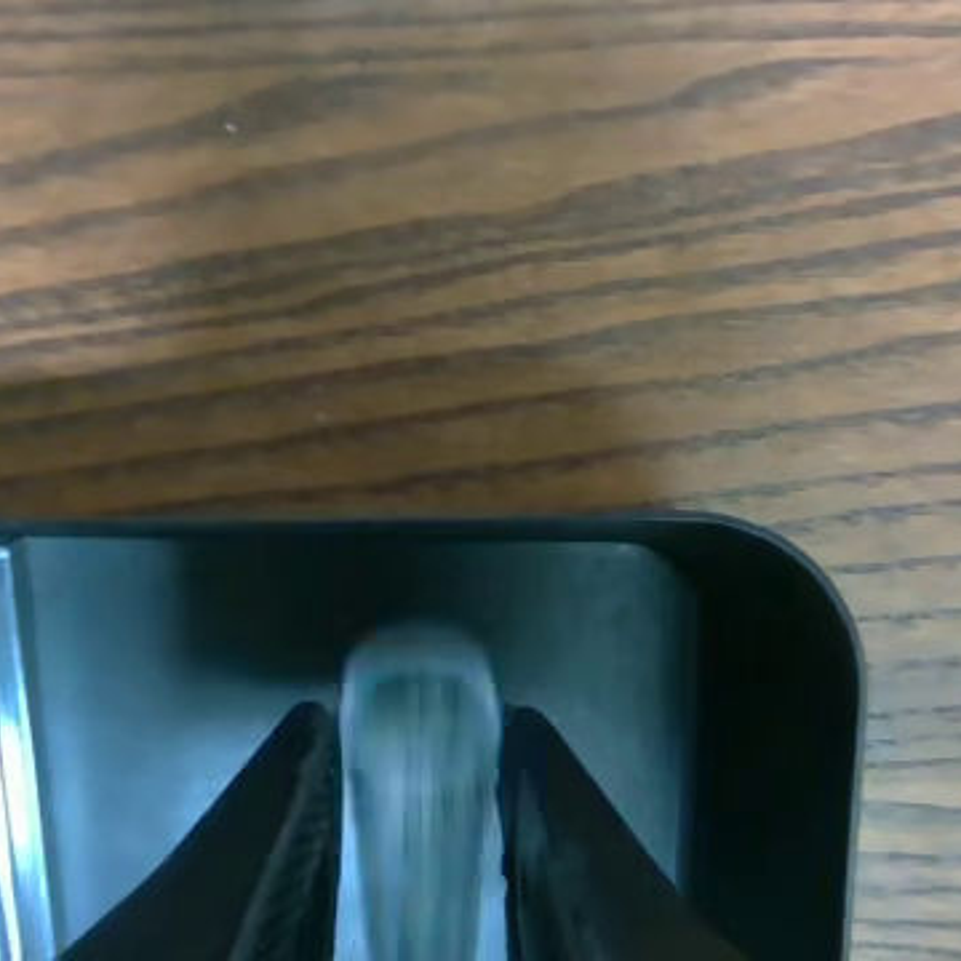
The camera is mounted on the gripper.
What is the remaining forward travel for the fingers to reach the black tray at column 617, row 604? 5 cm
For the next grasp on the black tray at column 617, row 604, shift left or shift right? right
